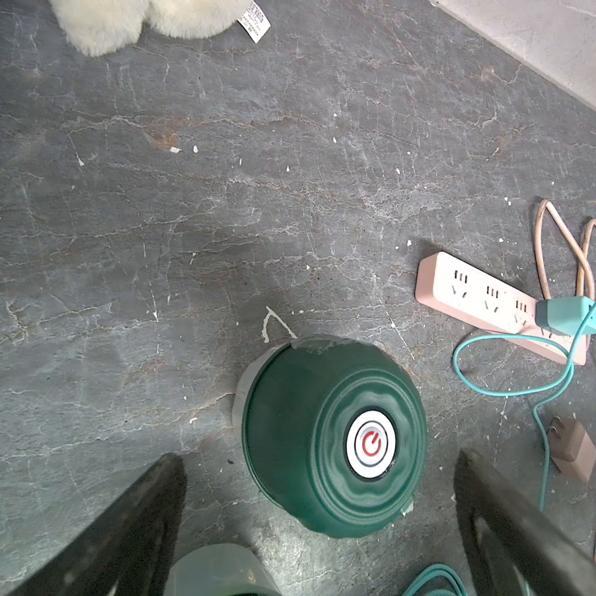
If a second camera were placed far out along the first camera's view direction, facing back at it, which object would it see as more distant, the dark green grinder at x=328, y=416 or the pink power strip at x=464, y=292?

the dark green grinder

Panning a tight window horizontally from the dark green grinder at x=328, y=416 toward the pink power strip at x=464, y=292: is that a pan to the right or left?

right

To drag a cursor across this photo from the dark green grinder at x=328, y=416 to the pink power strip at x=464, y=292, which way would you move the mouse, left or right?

right

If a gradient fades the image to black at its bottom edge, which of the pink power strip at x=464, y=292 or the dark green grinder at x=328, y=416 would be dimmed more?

the dark green grinder

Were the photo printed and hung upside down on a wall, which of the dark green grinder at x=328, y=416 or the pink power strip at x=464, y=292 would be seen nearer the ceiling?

the dark green grinder

